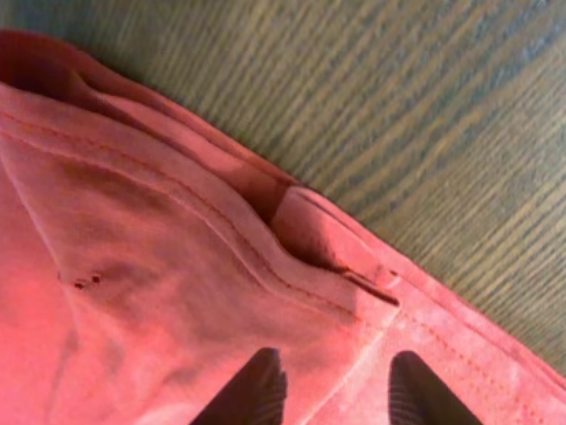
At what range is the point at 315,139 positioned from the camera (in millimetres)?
122

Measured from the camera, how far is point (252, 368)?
0.083 meters

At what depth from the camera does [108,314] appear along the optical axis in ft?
0.522

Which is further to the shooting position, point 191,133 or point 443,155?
point 191,133

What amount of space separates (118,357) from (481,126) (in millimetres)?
146

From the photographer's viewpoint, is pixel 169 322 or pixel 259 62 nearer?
pixel 259 62

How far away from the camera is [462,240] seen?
0.116 meters

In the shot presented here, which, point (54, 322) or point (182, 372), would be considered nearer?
point (182, 372)

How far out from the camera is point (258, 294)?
0.134 m

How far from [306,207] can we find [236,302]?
38 millimetres

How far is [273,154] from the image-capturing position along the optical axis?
12.9 centimetres

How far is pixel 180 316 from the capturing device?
0.492 feet

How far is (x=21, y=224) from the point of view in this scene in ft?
0.550

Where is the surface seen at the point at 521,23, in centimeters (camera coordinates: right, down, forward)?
(5.4, -4.3, 9.5)

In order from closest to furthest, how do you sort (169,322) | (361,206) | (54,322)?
(361,206)
(169,322)
(54,322)

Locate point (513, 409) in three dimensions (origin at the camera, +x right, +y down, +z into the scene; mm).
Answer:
(67, 58, 124)

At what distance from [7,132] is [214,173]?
5.8 cm

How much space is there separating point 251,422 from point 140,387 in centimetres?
11.8

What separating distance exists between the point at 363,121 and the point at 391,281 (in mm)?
45

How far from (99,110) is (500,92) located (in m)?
0.111

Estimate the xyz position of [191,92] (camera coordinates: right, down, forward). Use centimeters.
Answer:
(-2.6, -3.5, 13.2)

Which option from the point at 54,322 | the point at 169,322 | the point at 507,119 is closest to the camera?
the point at 507,119

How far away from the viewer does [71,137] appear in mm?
134
